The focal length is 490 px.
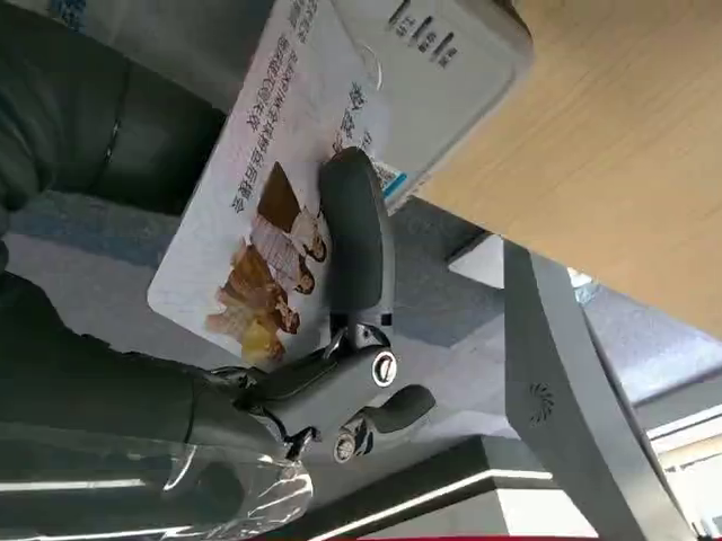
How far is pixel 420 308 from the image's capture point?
170.3cm

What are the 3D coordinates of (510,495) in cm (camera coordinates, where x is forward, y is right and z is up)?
(282.8, 86.5, -130.7)

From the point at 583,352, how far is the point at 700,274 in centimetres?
102.1

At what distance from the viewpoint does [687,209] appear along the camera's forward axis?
256 mm

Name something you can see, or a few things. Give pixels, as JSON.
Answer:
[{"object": "white box-shaped sensor", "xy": [433, 67]}]

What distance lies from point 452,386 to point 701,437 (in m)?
1.76

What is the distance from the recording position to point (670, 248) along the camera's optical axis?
284 mm

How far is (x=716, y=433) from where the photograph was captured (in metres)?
2.87

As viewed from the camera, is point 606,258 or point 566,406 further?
point 566,406

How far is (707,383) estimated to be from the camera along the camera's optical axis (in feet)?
9.22

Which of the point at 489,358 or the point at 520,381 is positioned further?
the point at 489,358

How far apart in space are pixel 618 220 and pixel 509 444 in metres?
3.10

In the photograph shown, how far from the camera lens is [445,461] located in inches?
123.01

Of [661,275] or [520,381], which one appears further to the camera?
[520,381]

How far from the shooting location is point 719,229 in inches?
10.85

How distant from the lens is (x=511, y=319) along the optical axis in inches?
51.37

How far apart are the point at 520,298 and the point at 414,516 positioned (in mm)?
2432

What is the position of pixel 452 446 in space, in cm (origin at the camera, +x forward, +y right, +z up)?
(310.0, 58.1, -112.3)
